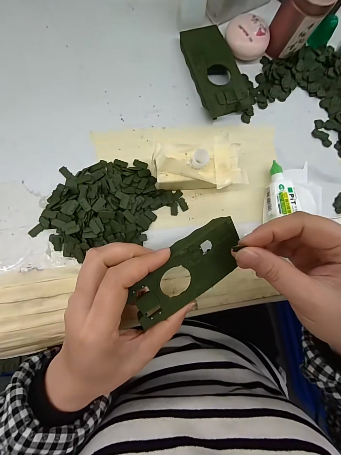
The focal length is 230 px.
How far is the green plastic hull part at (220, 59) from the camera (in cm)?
25.0
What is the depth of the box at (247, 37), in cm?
25.6
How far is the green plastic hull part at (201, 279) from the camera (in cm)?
18.5
